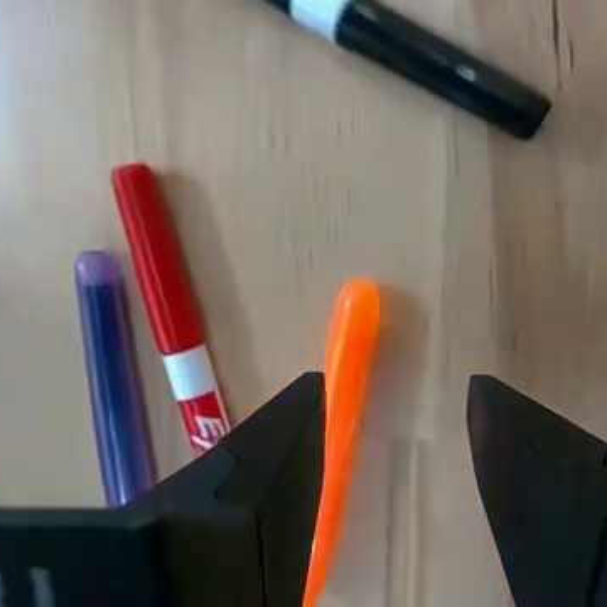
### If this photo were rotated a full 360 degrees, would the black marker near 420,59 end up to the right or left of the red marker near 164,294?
right

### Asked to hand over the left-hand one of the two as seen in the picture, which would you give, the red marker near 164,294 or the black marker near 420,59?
the red marker

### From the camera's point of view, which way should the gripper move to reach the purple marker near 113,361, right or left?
left

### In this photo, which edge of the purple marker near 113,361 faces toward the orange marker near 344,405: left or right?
right

